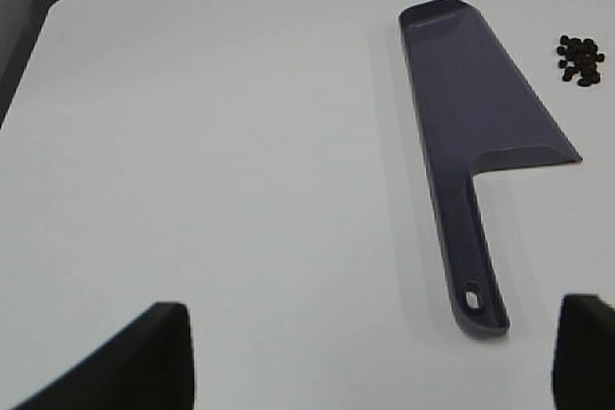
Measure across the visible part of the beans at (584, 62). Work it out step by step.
True span ~ 3.2 cm
Edges: (559, 59), (599, 64)
Apparent span = sqrt((599 - 559)**2 + (64 - 59)**2) = 40 px
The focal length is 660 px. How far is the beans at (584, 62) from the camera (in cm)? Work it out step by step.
Depth = focal length * true span / apparent span = 660 * 3.2 / 40 = 52.8 cm
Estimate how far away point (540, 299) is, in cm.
40.5
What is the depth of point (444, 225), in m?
0.44
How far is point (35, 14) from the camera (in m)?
0.77
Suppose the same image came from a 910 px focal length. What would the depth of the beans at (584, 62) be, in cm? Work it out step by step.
Depth = focal length * true span / apparent span = 910 * 3.2 / 40 = 72.8 cm
